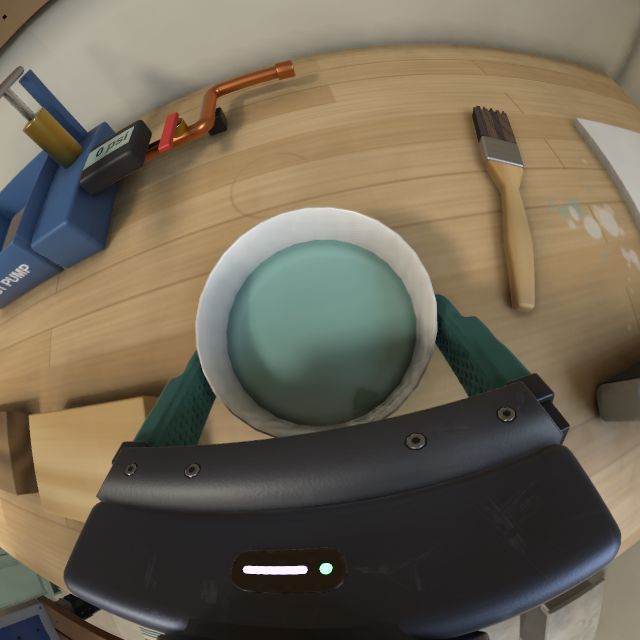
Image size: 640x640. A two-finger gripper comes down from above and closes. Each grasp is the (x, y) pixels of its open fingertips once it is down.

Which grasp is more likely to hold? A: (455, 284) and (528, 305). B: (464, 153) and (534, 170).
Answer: B

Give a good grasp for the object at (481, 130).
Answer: [[459, 142], [535, 194]]

